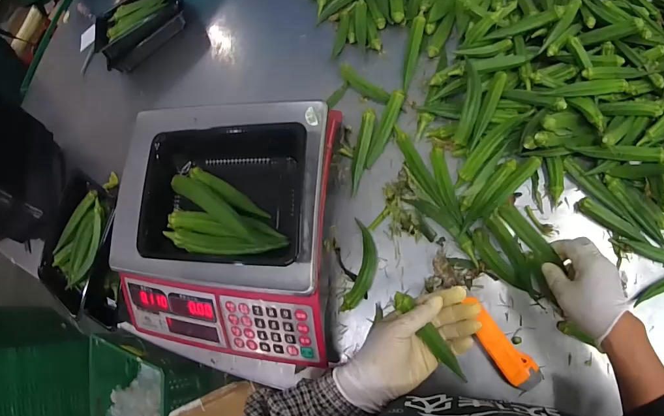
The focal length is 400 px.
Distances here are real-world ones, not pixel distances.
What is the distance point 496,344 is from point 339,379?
0.195 metres

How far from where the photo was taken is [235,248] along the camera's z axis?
1.314 feet

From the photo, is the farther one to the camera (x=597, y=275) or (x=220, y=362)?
(x=220, y=362)

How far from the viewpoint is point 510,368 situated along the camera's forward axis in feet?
1.344

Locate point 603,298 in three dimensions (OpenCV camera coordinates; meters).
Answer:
(0.254, 0.097, 0.315)

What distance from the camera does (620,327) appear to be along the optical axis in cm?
29.7

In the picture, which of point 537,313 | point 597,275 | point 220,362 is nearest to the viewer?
point 597,275

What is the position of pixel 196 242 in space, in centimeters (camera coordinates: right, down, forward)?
(-14.7, 3.9, 41.4)

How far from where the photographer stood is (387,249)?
0.503m

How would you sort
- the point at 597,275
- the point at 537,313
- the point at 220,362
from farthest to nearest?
1. the point at 220,362
2. the point at 537,313
3. the point at 597,275

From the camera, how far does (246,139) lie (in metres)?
0.479

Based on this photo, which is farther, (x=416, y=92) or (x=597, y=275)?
(x=416, y=92)

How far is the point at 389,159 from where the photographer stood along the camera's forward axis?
53.1 cm

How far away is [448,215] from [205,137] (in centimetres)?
32.3

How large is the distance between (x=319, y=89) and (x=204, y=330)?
376 mm

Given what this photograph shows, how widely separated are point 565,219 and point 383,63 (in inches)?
13.62

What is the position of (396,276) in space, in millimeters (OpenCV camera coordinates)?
(78, 86, 491)

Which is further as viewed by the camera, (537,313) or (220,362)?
(220,362)

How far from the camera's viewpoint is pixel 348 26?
0.589 metres

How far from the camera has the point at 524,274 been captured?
437mm

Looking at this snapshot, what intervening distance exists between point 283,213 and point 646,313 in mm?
477

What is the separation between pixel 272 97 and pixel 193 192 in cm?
24.5

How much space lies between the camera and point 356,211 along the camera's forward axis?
1.738ft
